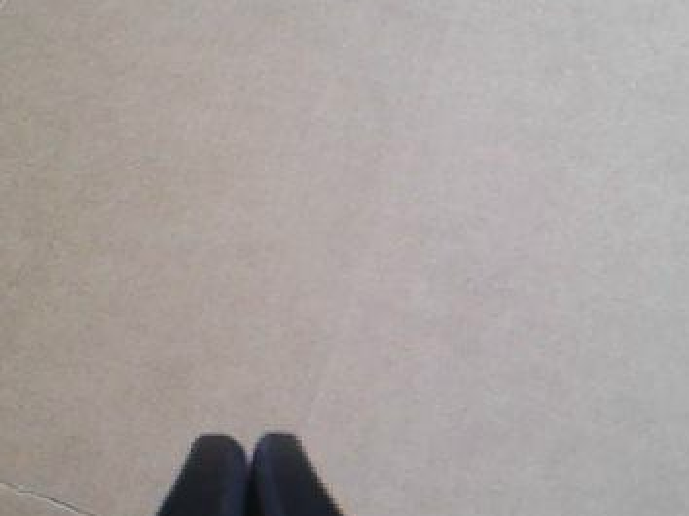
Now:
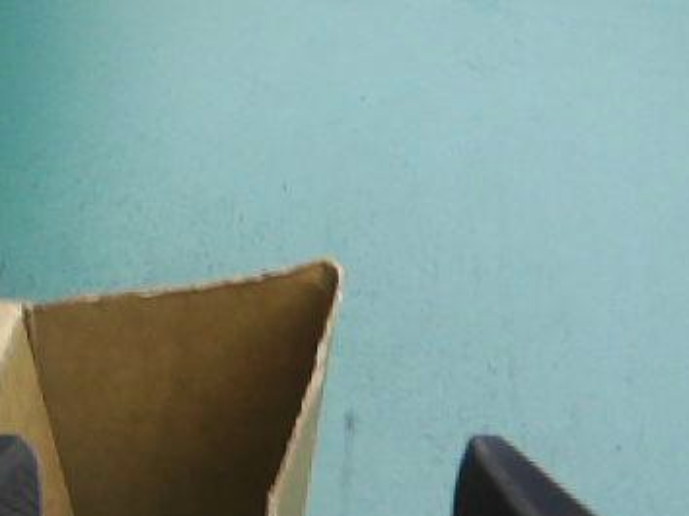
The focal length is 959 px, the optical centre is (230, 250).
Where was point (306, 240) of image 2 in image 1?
out of view
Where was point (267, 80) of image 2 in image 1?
out of view
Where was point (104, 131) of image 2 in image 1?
out of view
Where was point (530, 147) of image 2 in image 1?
out of view
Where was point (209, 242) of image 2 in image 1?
out of view
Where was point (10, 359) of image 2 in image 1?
out of view
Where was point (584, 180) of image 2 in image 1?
out of view
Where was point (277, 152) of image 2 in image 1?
out of view
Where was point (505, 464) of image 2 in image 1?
on the gripper
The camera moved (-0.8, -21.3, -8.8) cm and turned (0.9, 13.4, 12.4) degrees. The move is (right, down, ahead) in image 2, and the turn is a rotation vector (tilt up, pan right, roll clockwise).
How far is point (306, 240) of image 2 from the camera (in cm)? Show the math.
In image 1: out of view, so can't triangulate
Depth by eye ≈ 53.3 cm
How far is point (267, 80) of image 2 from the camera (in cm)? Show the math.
In image 1: out of view, so can't triangulate
Depth by eye ≈ 59.9 cm
